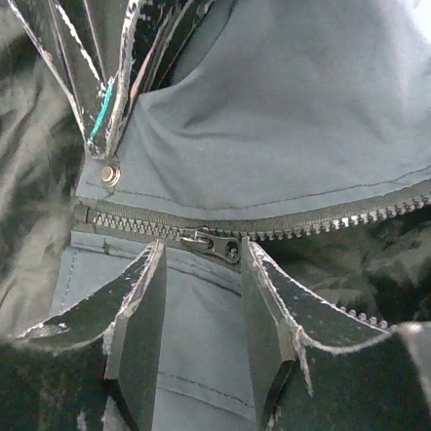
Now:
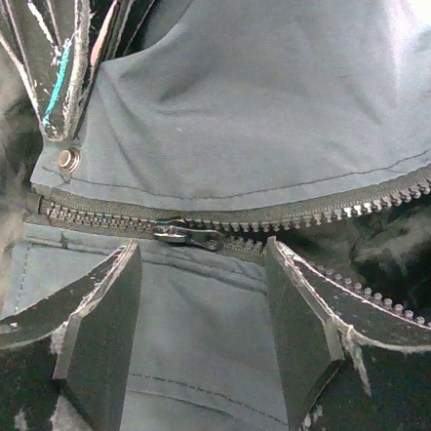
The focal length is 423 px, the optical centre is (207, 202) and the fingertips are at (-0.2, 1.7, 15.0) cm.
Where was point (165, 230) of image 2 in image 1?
[191, 236]
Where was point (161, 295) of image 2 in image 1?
[183, 298]
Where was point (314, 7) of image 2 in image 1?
[322, 42]
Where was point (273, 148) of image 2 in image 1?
[284, 165]
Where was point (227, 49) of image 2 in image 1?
[244, 81]
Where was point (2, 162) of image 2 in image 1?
[46, 172]
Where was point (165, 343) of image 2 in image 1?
[187, 345]
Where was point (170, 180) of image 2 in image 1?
[194, 193]
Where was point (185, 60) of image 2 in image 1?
[207, 93]
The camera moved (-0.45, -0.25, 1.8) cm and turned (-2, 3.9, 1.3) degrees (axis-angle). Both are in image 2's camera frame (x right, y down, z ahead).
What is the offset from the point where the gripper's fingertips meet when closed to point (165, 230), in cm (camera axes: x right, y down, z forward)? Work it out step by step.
Match in image 1: (191, 236)
Lens distortion: small
With the camera's turn undone = (191, 236) rotated by (2, -3.9, -1.3) degrees = (163, 222)
Disparity in y = 222 − 230 = -8 px, too small to triangulate
Depth by eye ≈ 17.0 cm
Right of the camera = (x − centre x) × depth ÷ focal length = (165 − 207) × 17.0 ÷ 423 = -1.7 cm
Down from the camera = (y − centre y) × depth ÷ focal length = (230 − 202) × 17.0 ÷ 423 = 1.1 cm
Offset = (right, down, depth) − fingertips = (-1.7, 1.1, 17.0) − (-0.2, 1.7, 15.0) = (-1.5, -0.6, 2.0) cm
Between the fingers? no
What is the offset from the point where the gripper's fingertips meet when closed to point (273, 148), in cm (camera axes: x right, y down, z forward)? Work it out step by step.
Match in image 1: (284, 165)
Lens distortion: small
With the camera's turn undone = (284, 165) rotated by (2, -3.9, -1.3) degrees = (254, 149)
Disparity in x = 254 − 273 = -19 px
Pixels from centre = 254 − 207 = 47 px
Depth = (focal length × move right − pixels from centre × move ahead) ÷ disparity = (423 × (-0.45) − 47 × 1.8) ÷ (-19) = (-190.35 − 84.6) ÷ (-19) = -274.95 ÷ (-19) = 14.5 cm
Right of the camera = (x − centre x) × depth ÷ focal length = (273 − 207) × 14.5 ÷ 423 = 2.3 cm
Down from the camera = (y − centre y) × depth ÷ focal length = (148 − 202) × 14.5 ÷ 423 = -1.9 cm
Offset = (right, down, depth) − fingertips = (2.3, -1.9, 14.5) − (-0.2, 1.7, 15.0) = (2.5, -3.6, -0.5) cm
Between the fingers? no
